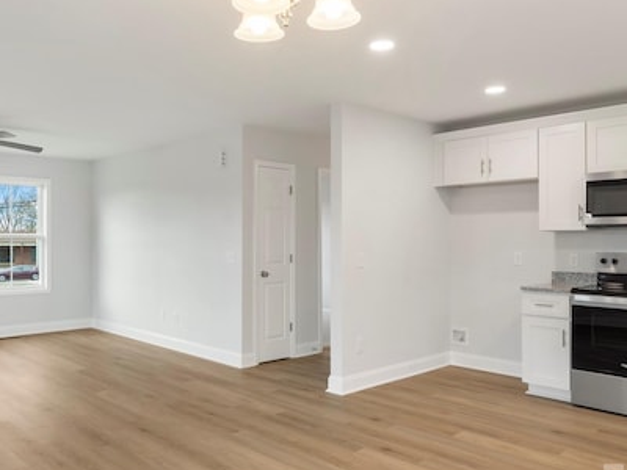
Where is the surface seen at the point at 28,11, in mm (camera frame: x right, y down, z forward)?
(-1459, -1146, 2741)

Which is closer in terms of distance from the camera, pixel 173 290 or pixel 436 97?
pixel 436 97

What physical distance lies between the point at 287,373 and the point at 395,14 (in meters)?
3.67

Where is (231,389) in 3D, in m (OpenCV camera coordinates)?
(-0.73, 1.36, 4.93)

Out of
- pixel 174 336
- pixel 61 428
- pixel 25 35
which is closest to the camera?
pixel 25 35

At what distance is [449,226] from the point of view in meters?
6.01

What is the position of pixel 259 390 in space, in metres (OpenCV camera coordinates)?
(-0.48, 1.36, 4.90)

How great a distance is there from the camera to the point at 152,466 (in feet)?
10.7

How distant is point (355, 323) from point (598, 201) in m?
2.19

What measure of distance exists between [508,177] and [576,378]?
1.78 m

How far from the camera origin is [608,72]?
4.11 metres

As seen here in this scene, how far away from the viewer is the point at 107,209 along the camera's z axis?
25.6ft

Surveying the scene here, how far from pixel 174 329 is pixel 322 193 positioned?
2443 mm

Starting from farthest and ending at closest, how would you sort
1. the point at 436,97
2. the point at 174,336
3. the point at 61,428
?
the point at 174,336 > the point at 436,97 > the point at 61,428

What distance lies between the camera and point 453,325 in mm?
6014

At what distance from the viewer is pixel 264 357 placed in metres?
5.96

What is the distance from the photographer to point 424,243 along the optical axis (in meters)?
5.71

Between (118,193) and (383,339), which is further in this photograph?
(118,193)

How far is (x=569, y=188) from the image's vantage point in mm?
4913

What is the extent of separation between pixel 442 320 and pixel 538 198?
155cm

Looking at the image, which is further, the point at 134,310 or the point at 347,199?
the point at 134,310

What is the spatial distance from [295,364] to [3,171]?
4.76 metres

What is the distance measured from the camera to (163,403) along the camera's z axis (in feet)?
14.7
